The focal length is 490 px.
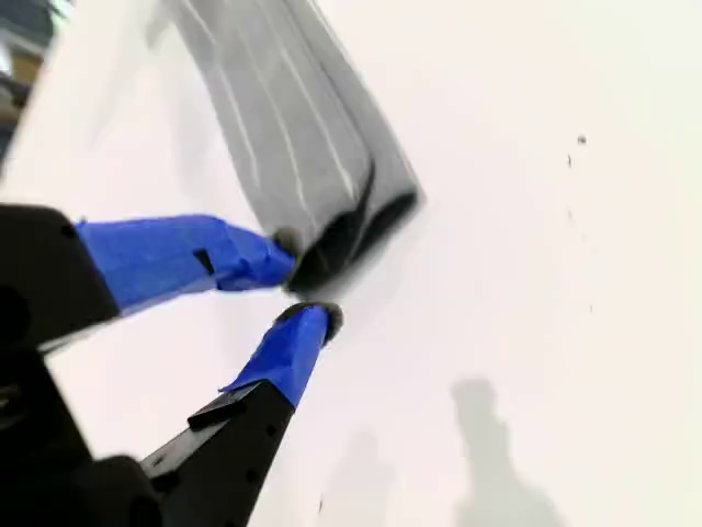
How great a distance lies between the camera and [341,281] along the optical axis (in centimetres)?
27.0

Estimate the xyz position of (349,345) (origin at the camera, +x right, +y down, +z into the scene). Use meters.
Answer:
(-0.003, 0.043, 0.262)

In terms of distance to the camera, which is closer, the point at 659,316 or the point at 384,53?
the point at 659,316

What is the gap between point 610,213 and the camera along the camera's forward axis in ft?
0.620

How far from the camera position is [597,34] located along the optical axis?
198 millimetres

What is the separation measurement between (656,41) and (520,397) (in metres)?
0.145

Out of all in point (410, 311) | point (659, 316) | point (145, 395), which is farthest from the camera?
point (145, 395)

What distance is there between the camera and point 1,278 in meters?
0.065

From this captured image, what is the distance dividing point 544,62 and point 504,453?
16.4 cm

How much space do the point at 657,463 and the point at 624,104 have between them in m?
0.130

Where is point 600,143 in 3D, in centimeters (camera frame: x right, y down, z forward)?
(9.6, -4.7, 19.4)

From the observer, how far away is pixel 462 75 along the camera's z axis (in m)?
0.237

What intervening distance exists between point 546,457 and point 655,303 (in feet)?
0.229

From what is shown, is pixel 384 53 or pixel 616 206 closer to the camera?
pixel 616 206

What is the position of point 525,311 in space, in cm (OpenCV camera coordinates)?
(7.0, 2.0, 20.5)

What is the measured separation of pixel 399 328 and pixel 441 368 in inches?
1.16

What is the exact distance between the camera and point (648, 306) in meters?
0.177

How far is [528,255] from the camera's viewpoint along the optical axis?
0.208 meters

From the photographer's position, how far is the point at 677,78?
17.9 cm

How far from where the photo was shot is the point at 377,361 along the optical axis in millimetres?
248

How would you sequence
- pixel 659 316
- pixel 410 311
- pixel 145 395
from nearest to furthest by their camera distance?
1. pixel 659 316
2. pixel 410 311
3. pixel 145 395

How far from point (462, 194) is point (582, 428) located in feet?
0.358
